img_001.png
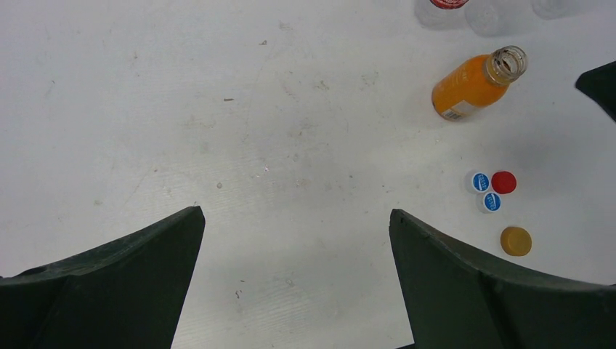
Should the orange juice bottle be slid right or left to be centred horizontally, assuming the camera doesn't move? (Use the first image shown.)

Left

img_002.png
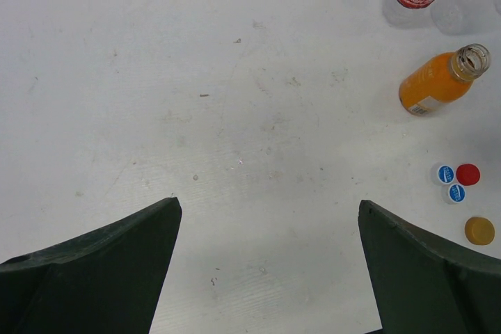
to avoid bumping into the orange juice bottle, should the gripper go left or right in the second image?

Left

